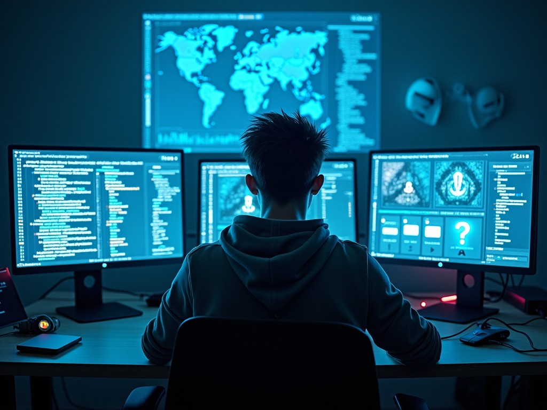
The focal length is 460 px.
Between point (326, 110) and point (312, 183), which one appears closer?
point (312, 183)

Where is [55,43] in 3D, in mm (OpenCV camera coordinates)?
(-980, -727, 2059)

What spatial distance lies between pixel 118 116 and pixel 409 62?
52.7 inches

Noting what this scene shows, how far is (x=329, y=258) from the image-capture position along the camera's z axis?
102 centimetres

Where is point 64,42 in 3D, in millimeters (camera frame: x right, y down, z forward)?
(-939, -730, 2059)

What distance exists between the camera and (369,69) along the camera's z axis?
6.77 feet

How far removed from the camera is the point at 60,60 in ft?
6.77

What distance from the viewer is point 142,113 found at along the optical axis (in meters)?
2.07

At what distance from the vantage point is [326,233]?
104 centimetres

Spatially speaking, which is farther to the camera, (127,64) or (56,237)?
(127,64)

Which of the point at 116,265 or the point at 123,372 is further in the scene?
the point at 116,265

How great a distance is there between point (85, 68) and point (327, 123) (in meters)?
1.12

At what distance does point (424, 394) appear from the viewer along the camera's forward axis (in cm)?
217

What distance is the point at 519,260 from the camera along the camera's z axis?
1581 mm

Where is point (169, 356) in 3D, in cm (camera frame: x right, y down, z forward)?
(-27, 39, 119)

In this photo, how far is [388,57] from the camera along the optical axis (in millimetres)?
2066

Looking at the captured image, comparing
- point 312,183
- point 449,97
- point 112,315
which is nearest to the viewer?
point 312,183

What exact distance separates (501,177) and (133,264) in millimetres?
1374

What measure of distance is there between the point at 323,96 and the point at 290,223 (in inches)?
47.7

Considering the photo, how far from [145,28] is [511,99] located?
1.68 m

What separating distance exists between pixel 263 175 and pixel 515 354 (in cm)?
86

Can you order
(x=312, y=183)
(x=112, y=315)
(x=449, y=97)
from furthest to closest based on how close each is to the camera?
(x=449, y=97), (x=112, y=315), (x=312, y=183)

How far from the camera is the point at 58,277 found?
2100 mm
